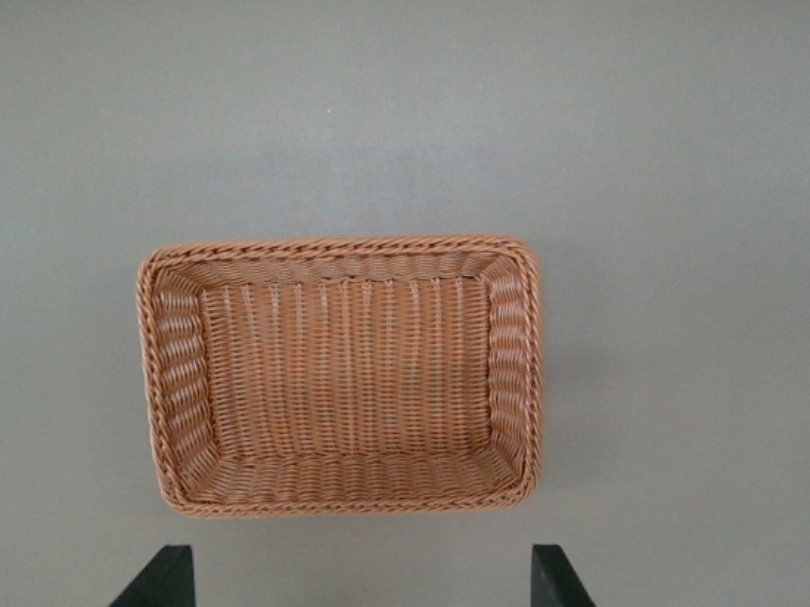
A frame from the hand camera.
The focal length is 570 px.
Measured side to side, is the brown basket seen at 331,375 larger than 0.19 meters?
Yes
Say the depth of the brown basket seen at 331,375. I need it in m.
The camera is 0.549 meters from the brown basket seen at 331,375.
